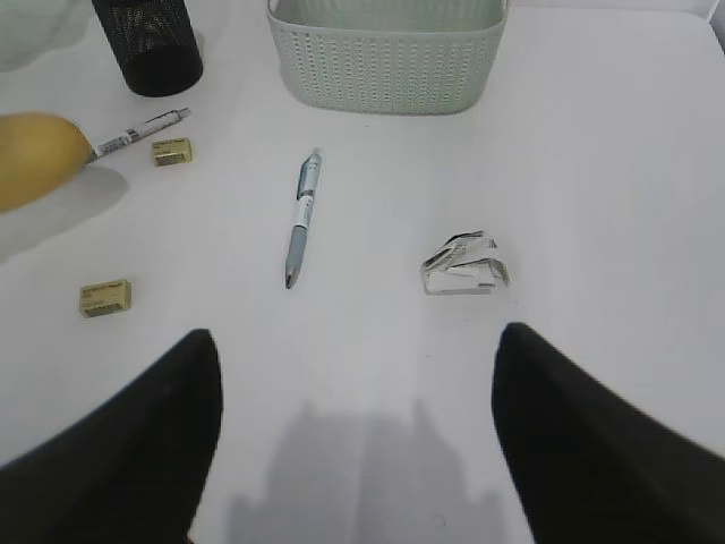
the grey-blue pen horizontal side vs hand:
Left.
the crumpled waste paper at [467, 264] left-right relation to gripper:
Right.
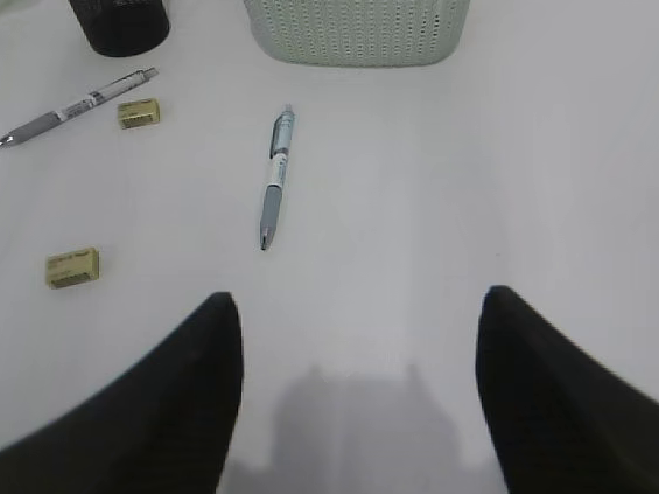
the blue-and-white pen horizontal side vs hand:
Left.
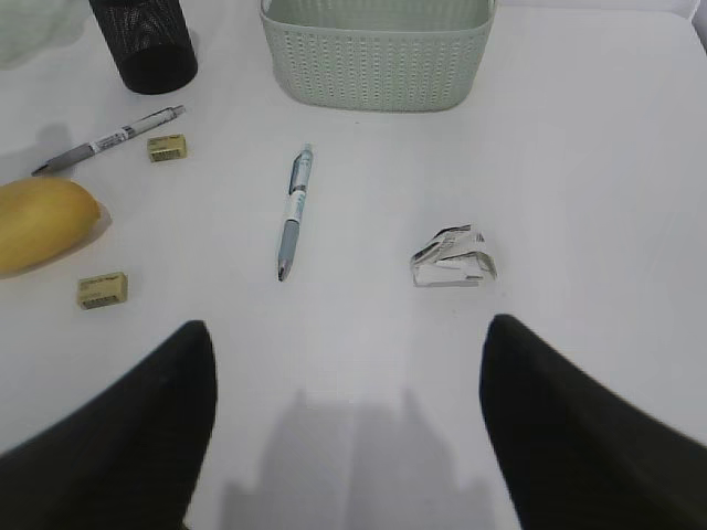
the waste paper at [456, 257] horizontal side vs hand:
Right.
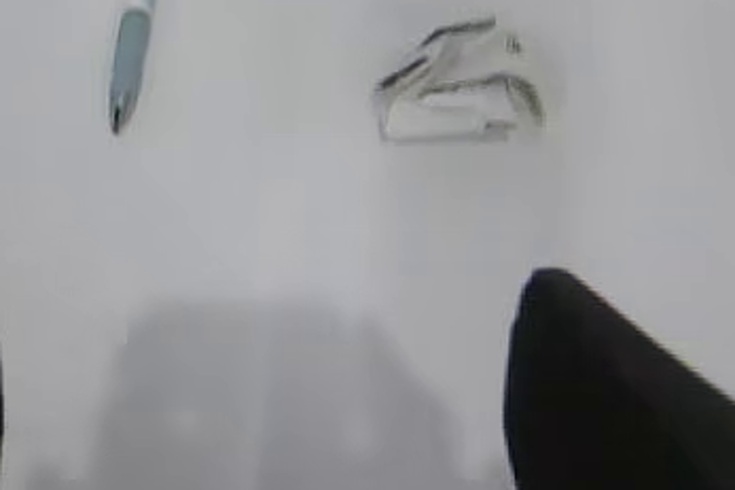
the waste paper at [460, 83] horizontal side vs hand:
Right.
